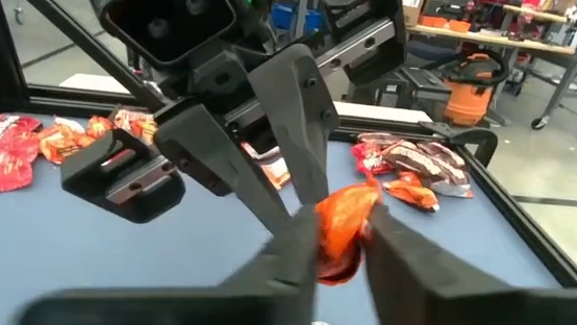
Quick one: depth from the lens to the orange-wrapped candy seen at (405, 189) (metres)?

0.456

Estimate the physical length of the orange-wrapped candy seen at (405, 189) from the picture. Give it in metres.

0.066

